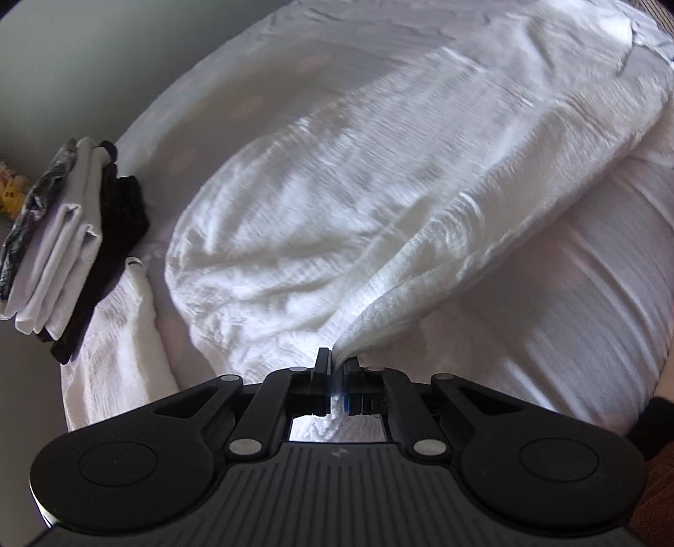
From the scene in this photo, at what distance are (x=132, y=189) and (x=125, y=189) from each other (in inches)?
0.59

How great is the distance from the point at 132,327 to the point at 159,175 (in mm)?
342

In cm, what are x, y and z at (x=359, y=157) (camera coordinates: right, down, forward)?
(2.3, -13.8, 33.0)

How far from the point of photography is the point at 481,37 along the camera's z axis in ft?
1.178

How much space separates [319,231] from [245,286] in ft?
0.305

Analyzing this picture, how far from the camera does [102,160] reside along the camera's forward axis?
442mm

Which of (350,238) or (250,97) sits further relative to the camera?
(250,97)

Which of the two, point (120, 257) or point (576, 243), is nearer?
point (576, 243)

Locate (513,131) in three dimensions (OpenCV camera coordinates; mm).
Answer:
(183, -157, 265)

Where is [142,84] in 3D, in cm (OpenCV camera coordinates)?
(-109.3, -110.0, 123.7)

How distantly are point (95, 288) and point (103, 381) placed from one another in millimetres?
184

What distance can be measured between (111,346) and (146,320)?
0.091 meters

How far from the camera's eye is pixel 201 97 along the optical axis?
0.614 m

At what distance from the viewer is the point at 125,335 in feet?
1.047

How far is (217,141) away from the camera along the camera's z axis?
1.528 feet

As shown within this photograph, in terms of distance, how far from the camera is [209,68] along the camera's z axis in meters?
0.726

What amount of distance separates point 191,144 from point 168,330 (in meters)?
0.369

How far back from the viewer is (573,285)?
0.201m

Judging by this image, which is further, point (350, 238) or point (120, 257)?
point (120, 257)

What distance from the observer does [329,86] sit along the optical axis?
41.7 cm

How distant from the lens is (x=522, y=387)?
19.0cm

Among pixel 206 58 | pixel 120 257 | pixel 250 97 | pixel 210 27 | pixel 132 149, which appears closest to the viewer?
pixel 120 257

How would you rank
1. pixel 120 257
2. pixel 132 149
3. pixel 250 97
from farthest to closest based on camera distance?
pixel 132 149, pixel 250 97, pixel 120 257
